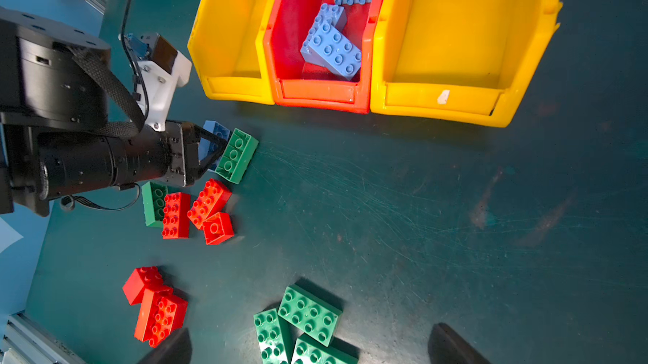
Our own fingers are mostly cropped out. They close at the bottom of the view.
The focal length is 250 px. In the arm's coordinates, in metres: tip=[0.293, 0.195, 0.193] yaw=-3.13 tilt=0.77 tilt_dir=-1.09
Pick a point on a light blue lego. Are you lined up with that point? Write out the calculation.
Light blue lego: at (341, 56)
Going straight down, the gripper lands at: (366, 289)
Gap right in the picture ≈ -0.008 m
Gap up in the picture ≈ 0.234 m
Picture right, in the arm's axes = (cos(yaw), sin(yaw)) = (cos(-3.13), sin(-3.13)) = (-1.000, -0.012)
Picture up, in the arm's axes = (-sin(yaw), cos(yaw)) = (0.012, -1.000)
Move = gap right × picture right + gap up × picture up = -0.008 × (-1.000, -0.012) + 0.234 × (0.012, -1.000) = (0.011, -0.234) m
Target = tip + move = (0.293, 0.195) + (0.011, -0.234) = (0.304, -0.039) m
Distance to move = √(0.011² + (-0.234)²) = 0.234 m
Lined up (within 0.02 m)? 0.234 ≥ 0.02, so no
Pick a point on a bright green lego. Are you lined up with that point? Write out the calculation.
Bright green lego: at (305, 310)
Going straight down, the gripper lands at: (366, 289)
Gap right in the picture ≈ -0.063 m
Gap up in the picture ≈ -0.021 m
Picture right, in the arm's axes = (cos(yaw), sin(yaw)) = (cos(-3.13), sin(-3.13)) = (-1.000, -0.012)
Picture up, in the arm's axes = (-sin(yaw), cos(yaw)) = (0.012, -1.000)
Move = gap right × picture right + gap up × picture up = -0.063 × (-1.000, -0.012) + (-0.021) × (0.012, -1.000) = (0.063, 0.022) m
Target = tip + move = (0.293, 0.195) + (0.063, 0.022) = (0.356, 0.217) m
Distance to move = √(0.063² + 0.022²) = 0.067 m
Lined up (within 0.02 m)? 0.067 ≥ 0.02, so no
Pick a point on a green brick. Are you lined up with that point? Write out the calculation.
Green brick: at (235, 159)
Going straight down, the gripper lands at: (366, 289)
Gap right in the picture ≈ -0.160 m
Gap up in the picture ≈ 0.152 m
Picture right, in the arm's axes = (cos(yaw), sin(yaw)) = (cos(-3.13), sin(-3.13)) = (-1.000, -0.012)
Picture up, in the arm's axes = (-sin(yaw), cos(yaw)) = (0.012, -1.000)
Move = gap right × picture right + gap up × picture up = -0.160 × (-1.000, -0.012) + 0.152 × (0.012, -1.000) = (0.162, -0.150) m
Target = tip + move = (0.293, 0.195) + (0.162, -0.150) = (0.455, 0.045) m
Distance to move = √(0.162² + (-0.150)²) = 0.221 m
Lined up (within 0.02 m)? 0.221 ≥ 0.02, so no
